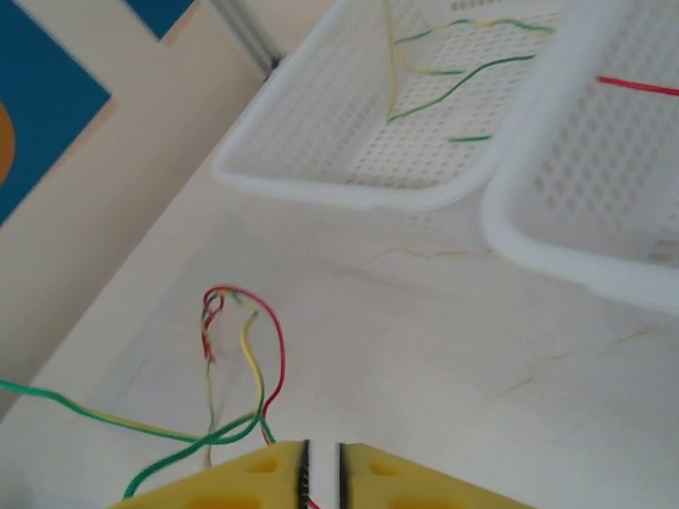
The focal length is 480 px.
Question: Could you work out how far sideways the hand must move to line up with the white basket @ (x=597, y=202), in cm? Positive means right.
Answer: +14.9

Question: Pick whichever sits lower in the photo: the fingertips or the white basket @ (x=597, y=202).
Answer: the fingertips

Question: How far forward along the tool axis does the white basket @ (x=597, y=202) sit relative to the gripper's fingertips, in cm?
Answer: 18.5

